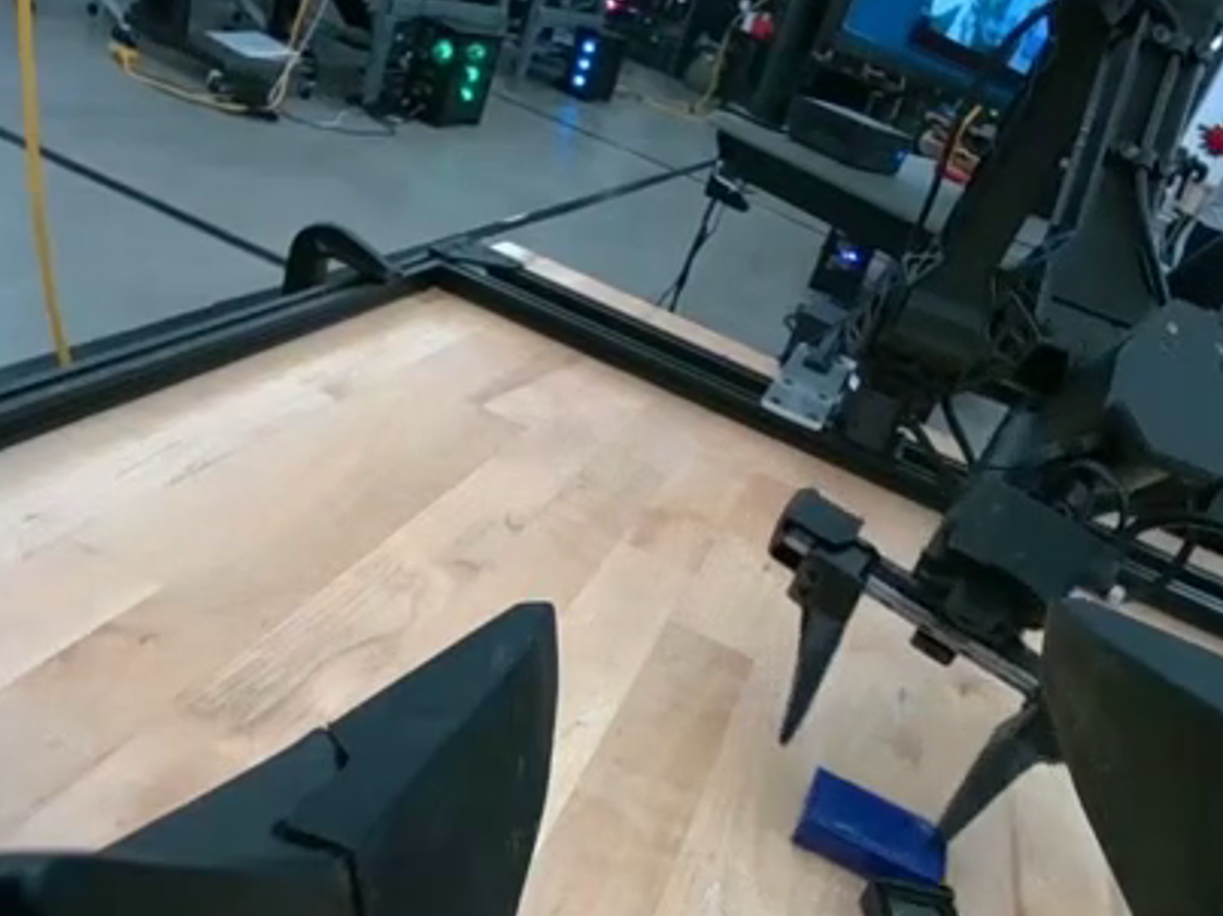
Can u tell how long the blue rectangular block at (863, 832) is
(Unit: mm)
62 mm.
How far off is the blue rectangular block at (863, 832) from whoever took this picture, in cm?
39.8 cm.
